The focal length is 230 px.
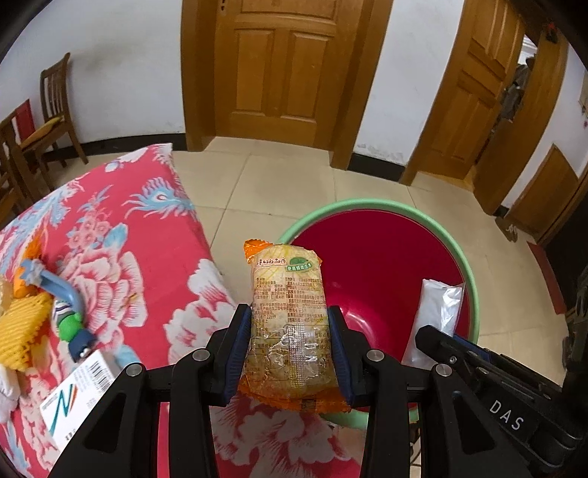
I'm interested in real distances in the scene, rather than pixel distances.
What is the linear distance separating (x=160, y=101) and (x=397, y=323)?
1514 millimetres

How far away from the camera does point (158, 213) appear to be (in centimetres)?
20.2

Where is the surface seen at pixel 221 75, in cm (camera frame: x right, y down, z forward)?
(-42.9, -98.4, 109.1)

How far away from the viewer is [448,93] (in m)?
0.843

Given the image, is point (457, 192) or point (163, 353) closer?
point (163, 353)

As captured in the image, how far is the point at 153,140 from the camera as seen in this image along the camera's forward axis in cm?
121.3

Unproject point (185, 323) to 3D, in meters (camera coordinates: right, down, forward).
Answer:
(-0.075, 0.057, 0.139)

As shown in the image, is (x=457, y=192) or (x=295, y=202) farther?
(x=457, y=192)

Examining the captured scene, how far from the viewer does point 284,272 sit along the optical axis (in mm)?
123

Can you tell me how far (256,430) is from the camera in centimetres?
10.2

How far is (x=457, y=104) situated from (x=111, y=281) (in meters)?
1.876

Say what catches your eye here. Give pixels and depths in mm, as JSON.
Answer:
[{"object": "orange snack packet", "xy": [287, 325], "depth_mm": 104}, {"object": "red bin", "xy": [375, 256], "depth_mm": 324}]

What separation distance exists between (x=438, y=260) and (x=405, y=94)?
1090 mm

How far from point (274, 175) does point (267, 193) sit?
0.518 feet

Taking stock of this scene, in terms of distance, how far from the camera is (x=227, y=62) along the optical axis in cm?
103.1

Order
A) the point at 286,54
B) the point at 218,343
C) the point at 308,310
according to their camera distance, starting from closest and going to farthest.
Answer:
the point at 218,343, the point at 308,310, the point at 286,54

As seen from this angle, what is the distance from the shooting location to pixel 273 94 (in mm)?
1190

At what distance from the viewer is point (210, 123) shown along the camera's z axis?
1.280m
